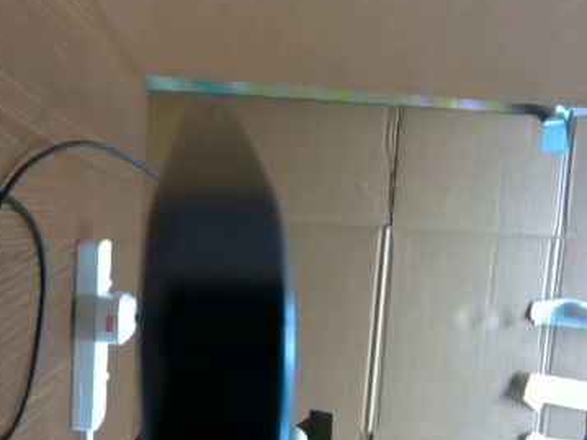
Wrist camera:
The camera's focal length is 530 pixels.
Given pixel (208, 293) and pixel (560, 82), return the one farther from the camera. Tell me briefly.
That's pixel (560, 82).
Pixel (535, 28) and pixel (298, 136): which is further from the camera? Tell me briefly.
Pixel (298, 136) is the more distant one.
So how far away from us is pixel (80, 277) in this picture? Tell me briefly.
Roughly 0.527 m from the viewpoint.
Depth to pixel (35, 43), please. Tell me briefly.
0.387 m or so.
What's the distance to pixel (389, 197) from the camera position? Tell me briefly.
Looks like 0.990 m.
